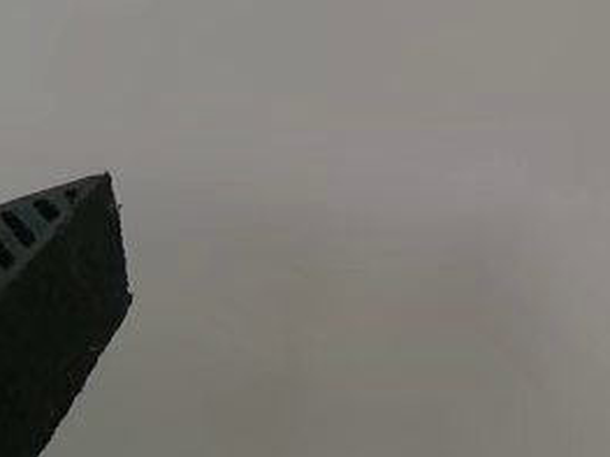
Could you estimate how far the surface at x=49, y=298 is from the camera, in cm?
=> 10.9 cm
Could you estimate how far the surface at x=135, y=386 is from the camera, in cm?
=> 30.8 cm
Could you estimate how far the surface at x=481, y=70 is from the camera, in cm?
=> 36.6 cm
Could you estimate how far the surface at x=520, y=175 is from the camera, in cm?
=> 33.3 cm
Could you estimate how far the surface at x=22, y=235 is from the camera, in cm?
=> 11.2 cm
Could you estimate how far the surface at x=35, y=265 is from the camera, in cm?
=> 10.6 cm
